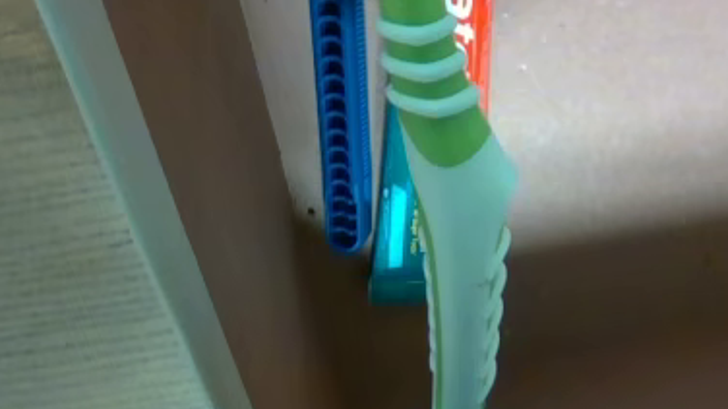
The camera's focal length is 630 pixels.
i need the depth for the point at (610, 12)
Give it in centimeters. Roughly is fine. In this image, the depth of the point at (610, 12) is roughly 15 centimeters.
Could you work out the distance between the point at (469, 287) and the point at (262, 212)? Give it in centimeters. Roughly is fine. Straight-line distance, the point at (469, 287) to the point at (262, 212): 6 centimeters.
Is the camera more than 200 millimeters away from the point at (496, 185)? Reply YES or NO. NO
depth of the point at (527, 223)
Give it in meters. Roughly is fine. The z-distance from the camera to the point at (527, 223) is 0.18 meters.
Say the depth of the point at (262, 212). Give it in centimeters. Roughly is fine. Looking through the camera, the point at (262, 212) is about 13 centimeters away.
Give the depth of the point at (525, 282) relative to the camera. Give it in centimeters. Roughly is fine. Measured from the camera, the point at (525, 282) is 19 centimeters away.
